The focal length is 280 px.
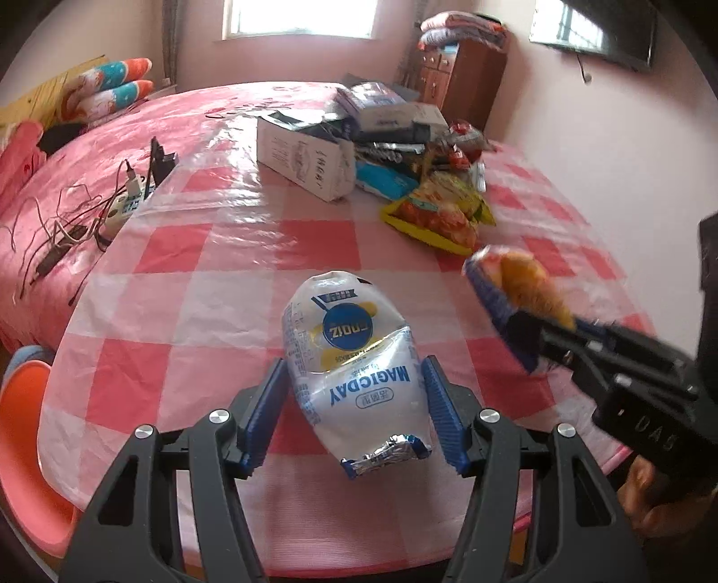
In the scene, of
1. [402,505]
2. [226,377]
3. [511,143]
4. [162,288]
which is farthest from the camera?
[511,143]

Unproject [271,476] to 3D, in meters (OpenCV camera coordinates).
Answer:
(-0.036, 0.080, 0.096)

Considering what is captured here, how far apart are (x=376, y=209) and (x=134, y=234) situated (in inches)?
8.50

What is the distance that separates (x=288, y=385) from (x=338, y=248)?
0.351 ft

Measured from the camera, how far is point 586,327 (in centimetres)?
10.9

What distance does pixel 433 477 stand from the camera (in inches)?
4.06

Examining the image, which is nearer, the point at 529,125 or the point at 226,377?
the point at 226,377

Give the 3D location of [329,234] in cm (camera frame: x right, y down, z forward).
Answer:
(-1.9, -4.4, 20.0)

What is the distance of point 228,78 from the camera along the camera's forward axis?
1818 millimetres

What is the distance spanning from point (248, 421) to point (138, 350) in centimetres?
10.2

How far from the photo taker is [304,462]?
10.3cm

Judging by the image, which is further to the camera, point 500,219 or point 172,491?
point 500,219

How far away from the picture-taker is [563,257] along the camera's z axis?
23.5 cm

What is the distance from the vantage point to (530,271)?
13.0cm

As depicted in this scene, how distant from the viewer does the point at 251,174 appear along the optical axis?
0.250 m

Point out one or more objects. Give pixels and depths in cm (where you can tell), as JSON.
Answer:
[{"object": "orange wrapper", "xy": [525, 287], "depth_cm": 12.7}, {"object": "orange plastic stool", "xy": [27, 449]}, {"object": "yellow snack bag", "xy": [440, 215], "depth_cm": 18.5}, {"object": "white snack bag", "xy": [355, 359], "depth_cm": 10.6}, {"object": "checked tablecloth", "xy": [180, 323], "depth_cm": 13.6}, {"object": "white carton", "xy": [305, 162], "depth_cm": 21.6}]

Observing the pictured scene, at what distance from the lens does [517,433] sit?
64mm

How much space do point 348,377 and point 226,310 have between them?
89 mm
